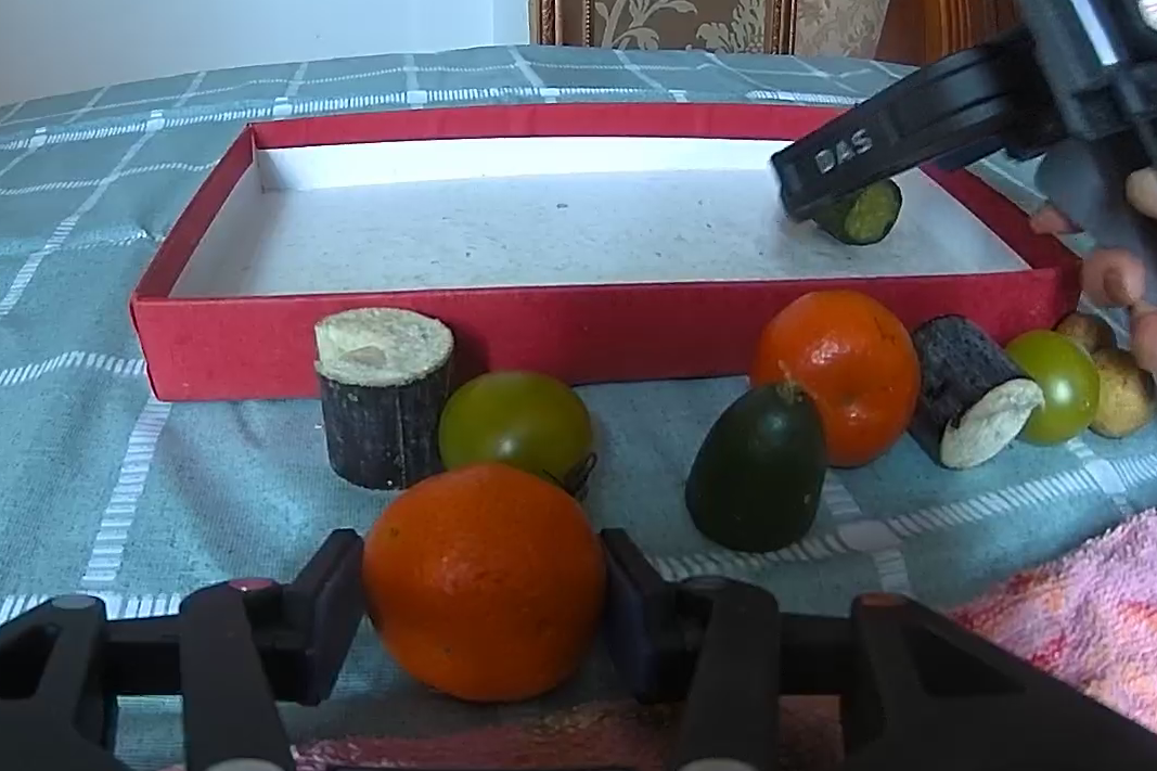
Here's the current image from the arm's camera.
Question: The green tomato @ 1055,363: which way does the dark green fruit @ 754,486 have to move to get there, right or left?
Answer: Right.

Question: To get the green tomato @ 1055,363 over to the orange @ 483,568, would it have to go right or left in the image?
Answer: Left.

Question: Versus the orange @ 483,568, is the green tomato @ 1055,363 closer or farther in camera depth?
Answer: Farther.

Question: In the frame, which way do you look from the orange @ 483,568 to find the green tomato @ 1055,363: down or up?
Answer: Up.

